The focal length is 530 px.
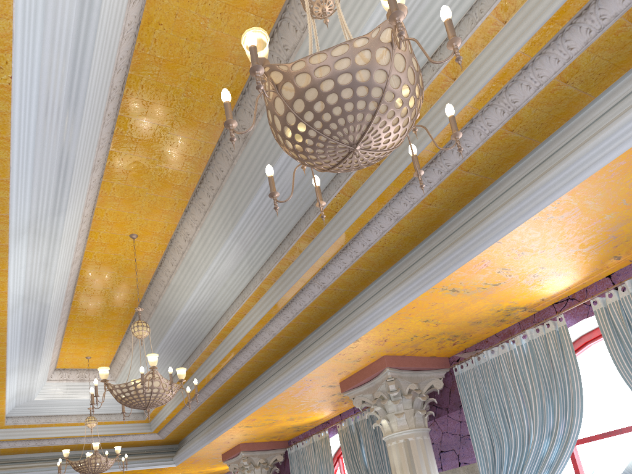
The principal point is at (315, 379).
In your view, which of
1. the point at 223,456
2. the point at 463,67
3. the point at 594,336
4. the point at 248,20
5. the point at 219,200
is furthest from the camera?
the point at 223,456

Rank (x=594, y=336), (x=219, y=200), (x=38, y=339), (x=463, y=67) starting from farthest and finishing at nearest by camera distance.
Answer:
(x=38, y=339), (x=594, y=336), (x=219, y=200), (x=463, y=67)

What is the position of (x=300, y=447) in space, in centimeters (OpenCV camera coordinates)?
(-30, 130, 1012)

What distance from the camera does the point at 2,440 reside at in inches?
381

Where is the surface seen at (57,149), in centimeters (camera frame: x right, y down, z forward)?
(-198, -176, 405)

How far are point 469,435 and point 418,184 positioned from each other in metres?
3.37

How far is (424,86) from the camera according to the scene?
143 inches

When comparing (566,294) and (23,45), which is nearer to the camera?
(23,45)

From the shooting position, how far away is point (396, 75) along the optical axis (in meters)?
2.09

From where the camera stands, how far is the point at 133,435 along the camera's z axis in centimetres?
1090

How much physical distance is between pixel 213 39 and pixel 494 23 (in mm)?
2012

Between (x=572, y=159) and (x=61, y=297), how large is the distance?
19.1ft

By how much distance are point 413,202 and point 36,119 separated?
2.88 meters

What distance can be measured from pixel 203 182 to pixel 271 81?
135 inches

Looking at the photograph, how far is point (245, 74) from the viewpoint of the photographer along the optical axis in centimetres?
426

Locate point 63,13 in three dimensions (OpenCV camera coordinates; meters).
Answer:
(-1.47, -2.12, 3.07)

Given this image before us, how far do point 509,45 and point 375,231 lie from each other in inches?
71.5

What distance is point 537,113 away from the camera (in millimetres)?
3592

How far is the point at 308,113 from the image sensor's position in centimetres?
214

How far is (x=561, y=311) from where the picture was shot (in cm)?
542

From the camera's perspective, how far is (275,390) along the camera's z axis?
7.26m

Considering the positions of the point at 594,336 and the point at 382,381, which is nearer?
the point at 594,336

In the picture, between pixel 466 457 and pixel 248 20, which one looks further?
pixel 466 457
